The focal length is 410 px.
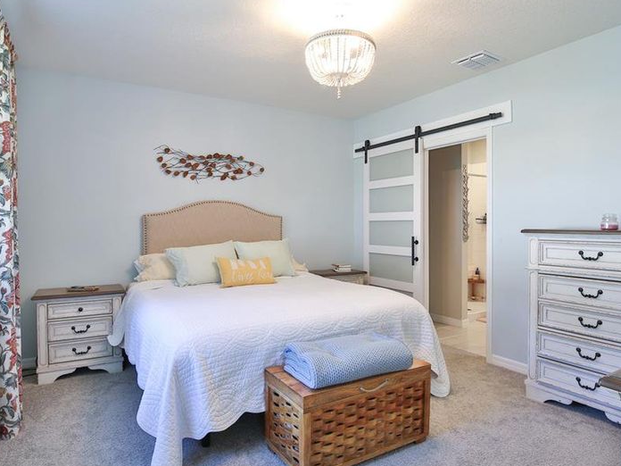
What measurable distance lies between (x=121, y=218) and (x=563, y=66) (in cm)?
375

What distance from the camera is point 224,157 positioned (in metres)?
4.13

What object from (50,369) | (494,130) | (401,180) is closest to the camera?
(50,369)

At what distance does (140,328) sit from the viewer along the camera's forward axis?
252 centimetres

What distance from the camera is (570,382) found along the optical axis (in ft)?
8.69

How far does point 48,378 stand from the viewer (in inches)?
117

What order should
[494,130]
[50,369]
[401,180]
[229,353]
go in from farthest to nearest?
[401,180] → [494,130] → [50,369] → [229,353]

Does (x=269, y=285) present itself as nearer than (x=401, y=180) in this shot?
Yes

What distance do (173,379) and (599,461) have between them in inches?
82.9

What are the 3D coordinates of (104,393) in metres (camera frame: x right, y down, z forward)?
(-1.44, 1.12, 2.81)

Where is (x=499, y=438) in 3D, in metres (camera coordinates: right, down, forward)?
(1.02, 1.12, 2.29)

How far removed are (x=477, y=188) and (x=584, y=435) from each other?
5082 mm

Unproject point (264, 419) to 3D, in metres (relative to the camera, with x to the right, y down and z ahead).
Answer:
(-0.27, 1.07, 2.35)

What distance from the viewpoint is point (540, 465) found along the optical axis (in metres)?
2.05

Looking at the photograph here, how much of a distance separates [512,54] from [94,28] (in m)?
3.00

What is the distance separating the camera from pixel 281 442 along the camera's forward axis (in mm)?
2021

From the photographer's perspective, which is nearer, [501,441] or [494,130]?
[501,441]

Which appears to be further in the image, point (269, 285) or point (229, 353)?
point (269, 285)

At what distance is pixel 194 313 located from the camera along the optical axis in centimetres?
228

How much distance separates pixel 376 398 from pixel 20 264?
302 centimetres

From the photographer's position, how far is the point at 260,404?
212 centimetres

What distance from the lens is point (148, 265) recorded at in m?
3.50

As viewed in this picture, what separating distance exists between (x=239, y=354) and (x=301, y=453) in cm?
53
